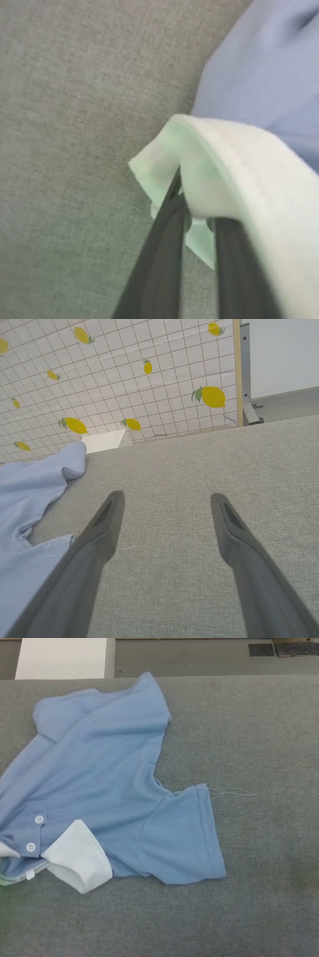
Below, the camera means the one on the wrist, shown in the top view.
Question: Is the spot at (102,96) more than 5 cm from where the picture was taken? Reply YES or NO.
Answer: YES

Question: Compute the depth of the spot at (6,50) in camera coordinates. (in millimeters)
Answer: Close to 119 mm.

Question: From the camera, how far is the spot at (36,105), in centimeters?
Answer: I'd estimate 11.7 cm.

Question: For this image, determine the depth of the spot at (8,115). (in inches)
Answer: About 4.6 in.

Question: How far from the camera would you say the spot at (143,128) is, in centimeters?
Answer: Roughly 12.0 cm from the viewpoint.

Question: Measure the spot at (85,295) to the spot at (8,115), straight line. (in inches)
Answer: They're about 3.8 in apart.

